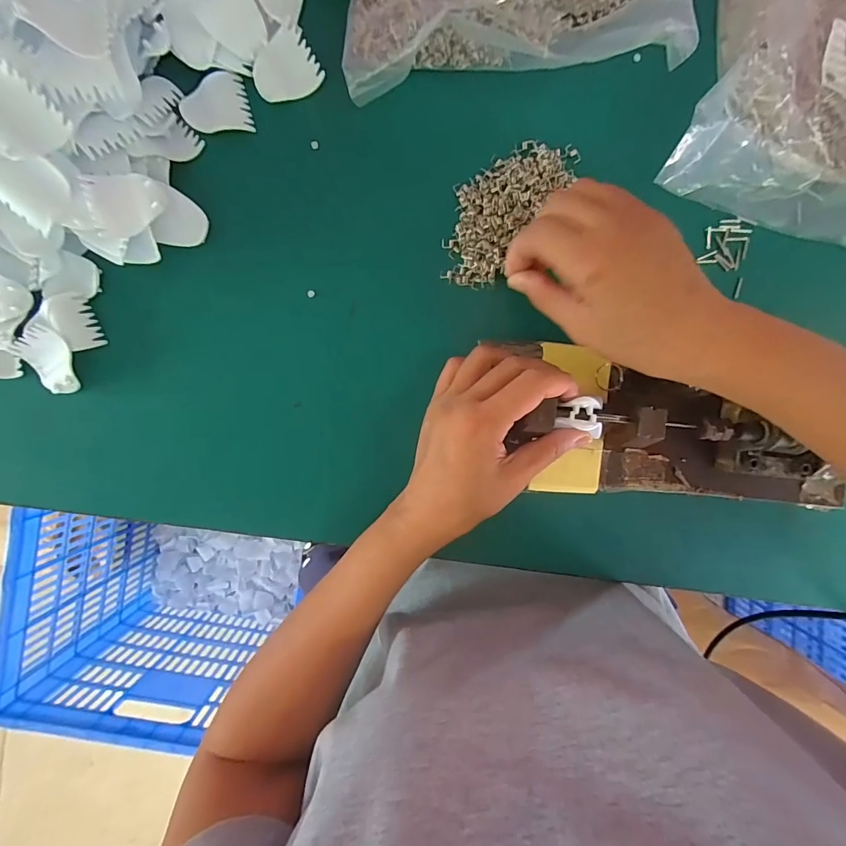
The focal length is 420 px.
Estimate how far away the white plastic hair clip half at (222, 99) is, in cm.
30.6
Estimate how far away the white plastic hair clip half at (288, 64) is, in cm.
30.1
